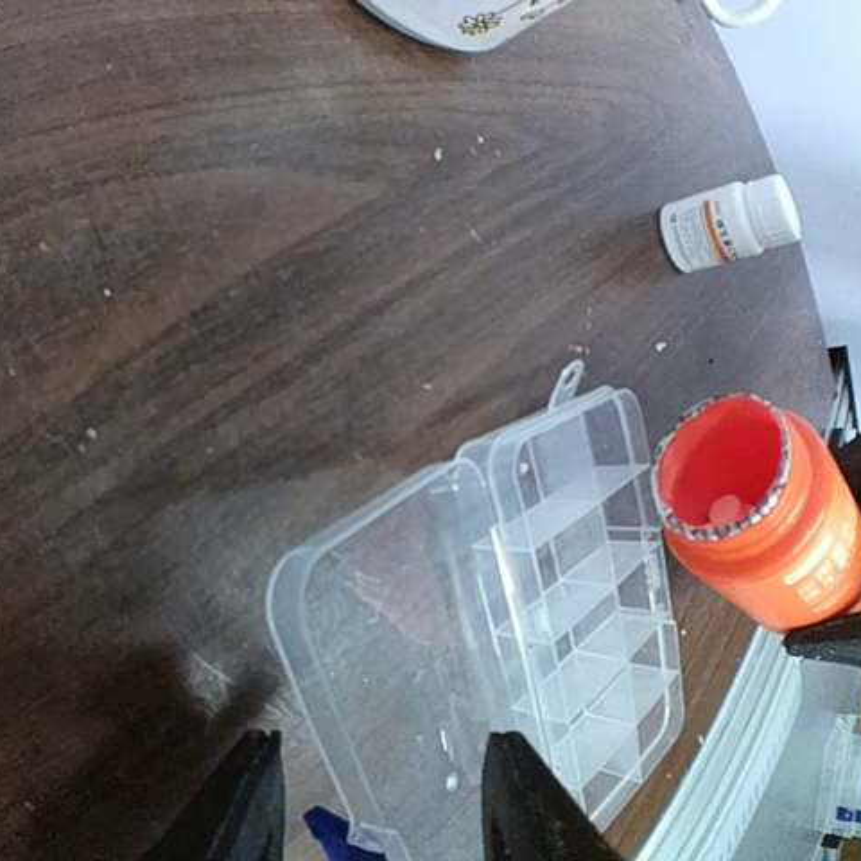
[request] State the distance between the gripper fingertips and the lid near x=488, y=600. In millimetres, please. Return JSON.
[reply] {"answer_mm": 61}
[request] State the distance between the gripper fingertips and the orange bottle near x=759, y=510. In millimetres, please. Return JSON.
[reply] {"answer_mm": 101}
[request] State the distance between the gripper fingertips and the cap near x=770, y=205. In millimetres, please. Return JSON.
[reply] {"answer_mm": 239}
